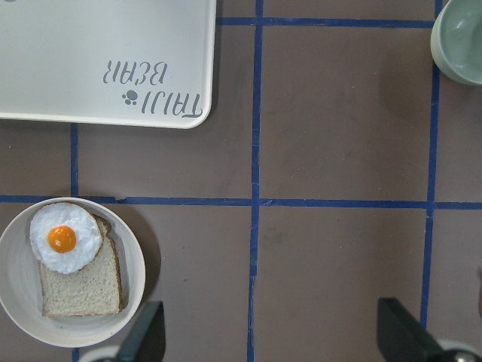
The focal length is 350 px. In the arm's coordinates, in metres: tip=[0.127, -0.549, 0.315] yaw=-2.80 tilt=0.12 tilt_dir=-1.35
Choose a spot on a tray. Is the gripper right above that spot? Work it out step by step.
Tray: at (108, 62)
Spot straight below the gripper: (249, 225)
Error right in the picture: about -0.180 m
Error up in the picture: about 0.221 m
Picture right, in the arm's axes = (cos(yaw), sin(yaw)) = (cos(-2.80), sin(-2.80)) = (-0.942, -0.335)
Picture up, in the arm's axes = (-sin(yaw), cos(yaw)) = (0.335, -0.942)
Move = error right * picture right + error up * picture up = -0.180 * (-0.942, -0.335) + 0.221 * (0.335, -0.942) = (0.244, -0.148) m
Goal = tip + move = (0.127, -0.549) + (0.244, -0.148) = (0.371, -0.697) m
Distance to move = sqrt(0.244^2 + (-0.148)^2) = 0.285 m
Lined up (within 0.02 m)? 0.285 >= 0.02, so no
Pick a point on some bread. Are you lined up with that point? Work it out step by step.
Bread: at (86, 292)
Spot straight below the gripper: (249, 225)
Error right in the picture: about -0.219 m
Error up in the picture: about -0.081 m
Picture right, in the arm's axes = (cos(yaw), sin(yaw)) = (cos(-2.80), sin(-2.80)) = (-0.942, -0.335)
Picture up, in the arm's axes = (-sin(yaw), cos(yaw)) = (0.335, -0.942)
Move = error right * picture right + error up * picture up = -0.219 * (-0.942, -0.335) + (-0.081) * (0.335, -0.942) = (0.179, 0.150) m
Goal = tip + move = (0.127, -0.549) + (0.179, 0.150) = (0.306, -0.399) m
Distance to move = sqrt(0.179^2 + 0.150^2) = 0.234 m
Lined up (within 0.02 m)? 0.234 >= 0.02, so no
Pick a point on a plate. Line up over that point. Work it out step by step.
Plate: at (20, 292)
Spot straight below the gripper: (249, 225)
Error right in the picture: about -0.311 m
Error up in the picture: about -0.081 m
Picture right, in the arm's axes = (cos(yaw), sin(yaw)) = (cos(-2.80), sin(-2.80)) = (-0.942, -0.335)
Picture up, in the arm's axes = (-sin(yaw), cos(yaw)) = (0.335, -0.942)
Move = error right * picture right + error up * picture up = -0.311 * (-0.942, -0.335) + (-0.081) * (0.335, -0.942) = (0.266, 0.180) m
Goal = tip + move = (0.127, -0.549) + (0.266, 0.180) = (0.393, -0.369) m
Distance to move = sqrt(0.266^2 + 0.180^2) = 0.321 m
Lined up already (within 0.02 m)? 0.321 >= 0.02, so no
